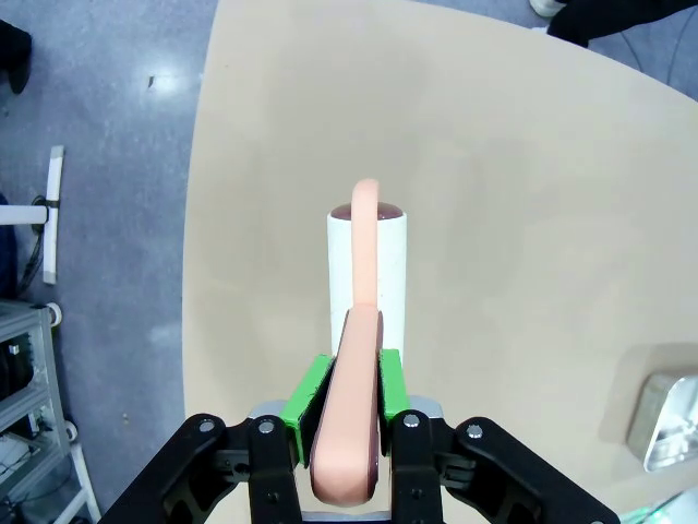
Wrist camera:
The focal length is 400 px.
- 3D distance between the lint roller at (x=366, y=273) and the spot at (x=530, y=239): 0.236 m
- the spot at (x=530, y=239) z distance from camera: 0.353 m
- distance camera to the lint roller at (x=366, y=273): 0.187 m
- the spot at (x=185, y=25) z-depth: 1.043 m
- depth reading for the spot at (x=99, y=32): 1.021 m
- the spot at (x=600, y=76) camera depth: 0.339 m
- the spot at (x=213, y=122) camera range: 0.329 m
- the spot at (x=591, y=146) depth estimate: 0.347 m
